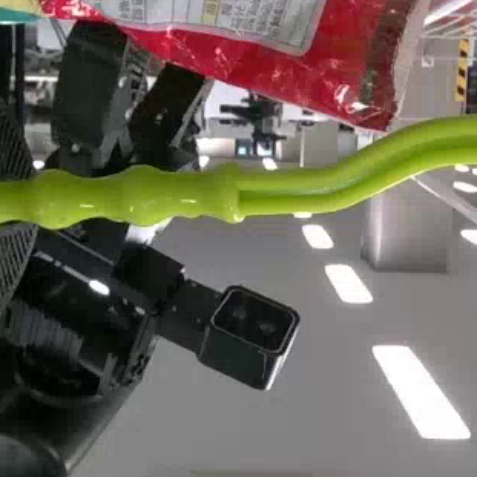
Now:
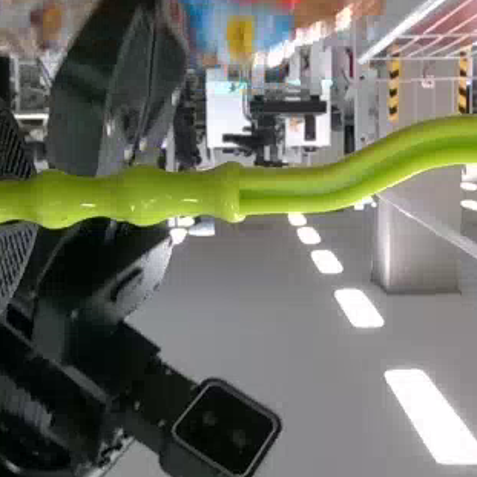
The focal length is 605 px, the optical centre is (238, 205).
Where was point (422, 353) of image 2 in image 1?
[410, 330]
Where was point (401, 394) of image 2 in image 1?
[388, 370]
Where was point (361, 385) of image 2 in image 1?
[348, 360]
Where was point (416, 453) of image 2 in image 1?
[401, 426]
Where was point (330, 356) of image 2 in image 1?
[319, 330]
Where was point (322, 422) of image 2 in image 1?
[310, 393]
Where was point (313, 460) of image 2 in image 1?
[301, 430]
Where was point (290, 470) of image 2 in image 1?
[278, 438]
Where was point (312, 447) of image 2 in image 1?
[299, 417]
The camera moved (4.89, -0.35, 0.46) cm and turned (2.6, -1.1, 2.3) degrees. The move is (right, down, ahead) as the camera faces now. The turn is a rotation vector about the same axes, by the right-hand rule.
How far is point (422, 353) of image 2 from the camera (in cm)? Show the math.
In image 1: (410, 330)
Lens distortion: small
With the camera's turn undone = (410, 330) rotated by (-2.6, 1.1, -2.3) degrees = (430, 352)
Shift in x = 430 - 422 = 8 px, too small to triangulate
Estimated depth ≈ 369.2 cm
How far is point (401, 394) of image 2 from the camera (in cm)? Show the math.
In image 1: (388, 370)
Lens distortion: small
With the camera's turn undone = (388, 370) rotated by (-2.6, 1.1, -2.3) degrees = (410, 394)
Shift in x = 410 - 401 = 9 px, too small to triangulate
Estimated depth ≈ 322.7 cm
